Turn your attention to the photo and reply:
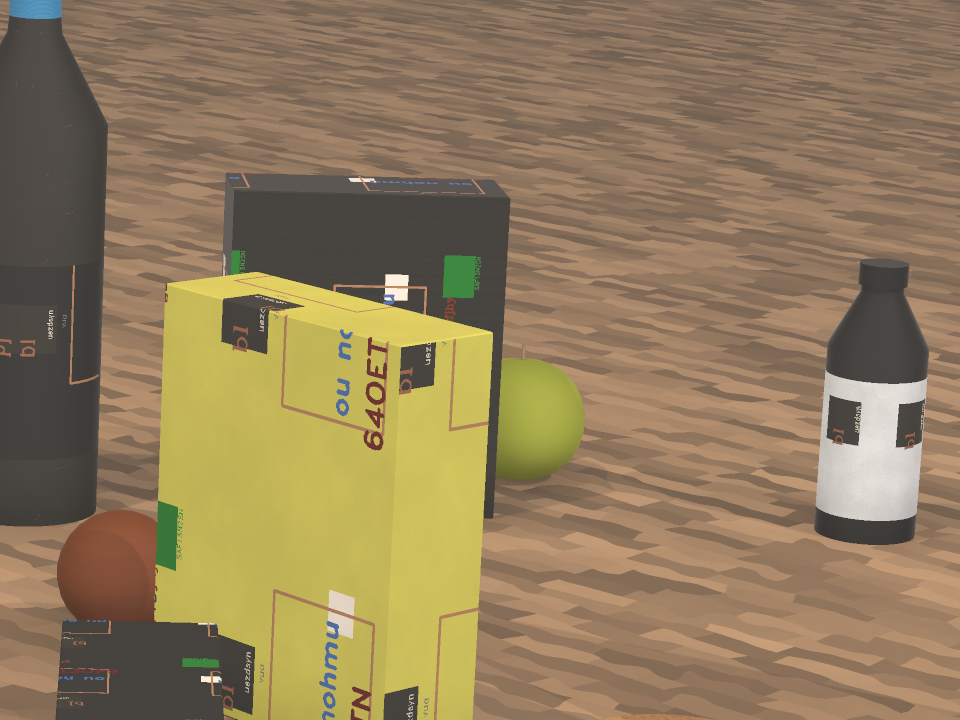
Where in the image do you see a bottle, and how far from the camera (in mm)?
(873,414), 2220 mm

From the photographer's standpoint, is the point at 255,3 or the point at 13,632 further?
the point at 255,3

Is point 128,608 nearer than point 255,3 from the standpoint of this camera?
Yes

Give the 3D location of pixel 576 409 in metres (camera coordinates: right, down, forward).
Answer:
(0.060, 0.031, 2.328)

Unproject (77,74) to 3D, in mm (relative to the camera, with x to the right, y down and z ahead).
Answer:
(-234, -166, 2155)

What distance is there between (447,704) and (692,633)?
27.4 centimetres

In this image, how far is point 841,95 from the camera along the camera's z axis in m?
4.169

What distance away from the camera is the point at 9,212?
7.012 ft

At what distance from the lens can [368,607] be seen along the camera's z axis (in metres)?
1.759

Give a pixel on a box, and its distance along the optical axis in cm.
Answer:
(323, 497), 177.3 cm

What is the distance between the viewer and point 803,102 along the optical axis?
4098mm

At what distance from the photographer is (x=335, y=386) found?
1758 mm

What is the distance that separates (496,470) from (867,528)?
244 millimetres

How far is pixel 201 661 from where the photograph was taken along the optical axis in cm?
170.3

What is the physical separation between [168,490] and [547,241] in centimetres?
135.0

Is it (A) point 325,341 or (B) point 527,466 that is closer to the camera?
(A) point 325,341

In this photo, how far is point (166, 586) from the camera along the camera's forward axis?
1865 mm

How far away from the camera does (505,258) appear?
221.6 centimetres

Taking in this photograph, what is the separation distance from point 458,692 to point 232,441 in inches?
6.50
